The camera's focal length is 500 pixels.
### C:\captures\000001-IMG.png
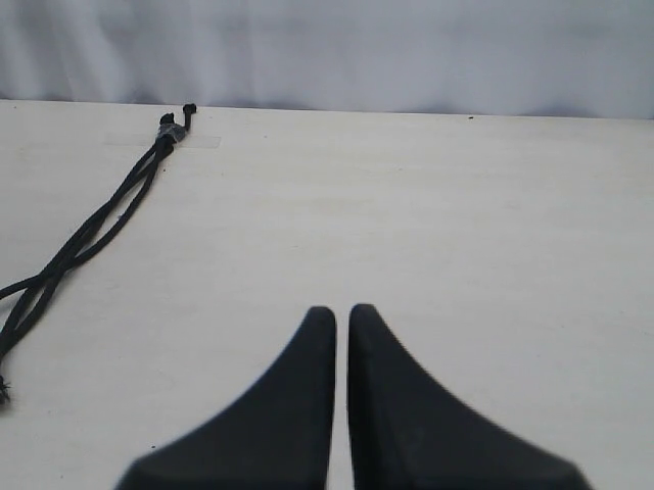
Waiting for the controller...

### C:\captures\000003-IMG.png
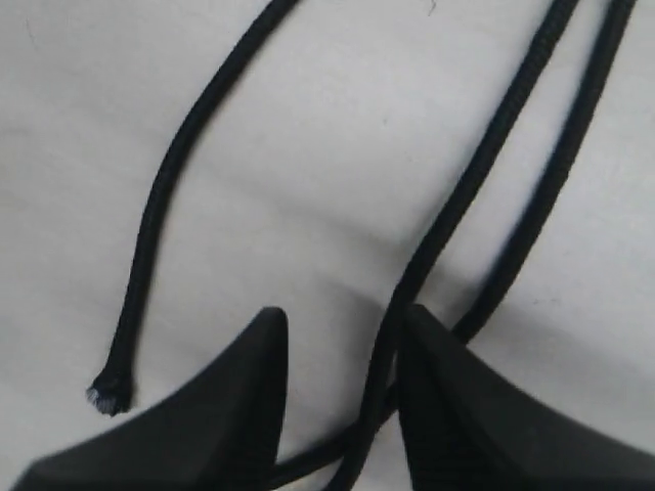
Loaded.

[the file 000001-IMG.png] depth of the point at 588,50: 62.7 cm
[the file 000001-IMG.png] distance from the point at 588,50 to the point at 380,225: 38.1 cm
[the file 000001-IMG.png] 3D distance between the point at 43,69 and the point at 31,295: 43.3 cm
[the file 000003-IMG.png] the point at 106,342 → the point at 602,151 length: 18.4 cm
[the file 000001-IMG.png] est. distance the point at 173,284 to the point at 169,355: 7.3 cm
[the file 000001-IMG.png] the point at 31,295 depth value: 38.6 cm
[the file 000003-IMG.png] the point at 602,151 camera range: 15.8 cm
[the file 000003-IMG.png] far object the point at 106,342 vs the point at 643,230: the point at 106,342
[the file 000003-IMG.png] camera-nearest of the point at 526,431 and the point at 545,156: the point at 526,431
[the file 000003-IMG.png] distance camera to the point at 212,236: 18.0 cm
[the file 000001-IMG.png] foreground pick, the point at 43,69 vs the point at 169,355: the point at 169,355
